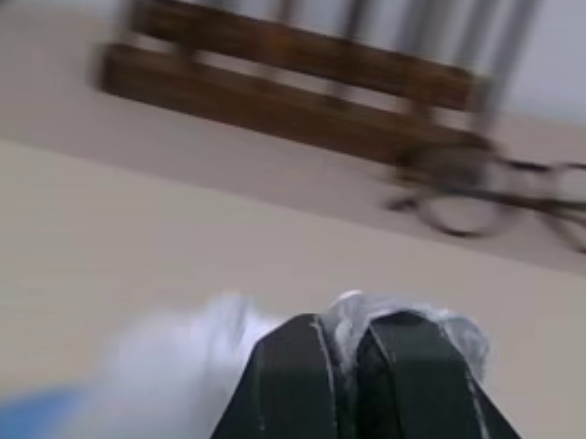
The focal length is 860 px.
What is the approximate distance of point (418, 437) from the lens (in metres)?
0.07

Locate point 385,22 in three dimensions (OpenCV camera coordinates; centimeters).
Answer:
(5.7, -12.1, 54.4)

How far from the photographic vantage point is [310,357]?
0.08 m

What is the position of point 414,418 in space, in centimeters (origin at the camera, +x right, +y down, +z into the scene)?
(1.0, 1.6, 7.0)

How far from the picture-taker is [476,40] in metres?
0.54

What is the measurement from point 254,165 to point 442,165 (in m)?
0.10

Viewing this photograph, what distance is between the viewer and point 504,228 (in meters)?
0.42

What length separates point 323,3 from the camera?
1.775 ft

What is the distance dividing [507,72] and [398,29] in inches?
2.86

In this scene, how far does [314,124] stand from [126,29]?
0.529ft

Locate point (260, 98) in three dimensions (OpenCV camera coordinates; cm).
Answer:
(-1.7, -6.2, 44.7)

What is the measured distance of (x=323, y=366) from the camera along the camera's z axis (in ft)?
0.27

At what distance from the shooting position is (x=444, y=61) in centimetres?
54.4

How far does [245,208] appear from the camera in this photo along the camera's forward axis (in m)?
0.38

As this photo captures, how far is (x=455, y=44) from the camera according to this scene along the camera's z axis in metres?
0.54
